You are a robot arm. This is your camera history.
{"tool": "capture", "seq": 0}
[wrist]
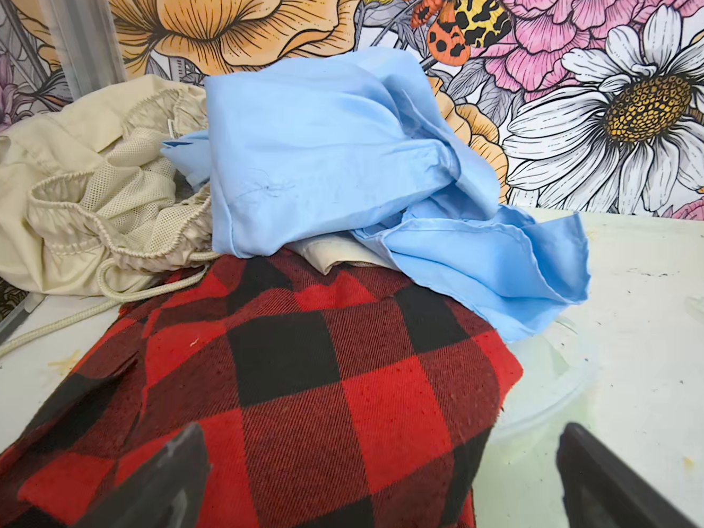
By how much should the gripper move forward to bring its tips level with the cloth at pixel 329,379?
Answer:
~43 mm
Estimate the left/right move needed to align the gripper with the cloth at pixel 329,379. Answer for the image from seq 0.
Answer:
left by 22 mm
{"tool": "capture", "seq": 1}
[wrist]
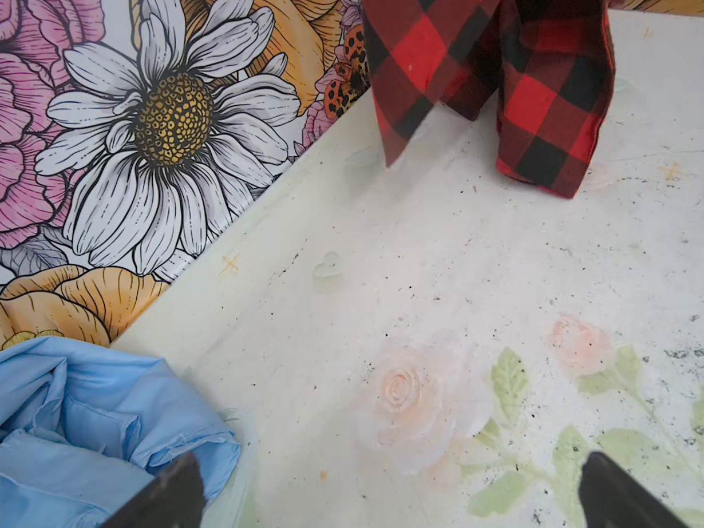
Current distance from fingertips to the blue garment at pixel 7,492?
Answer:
~352 mm
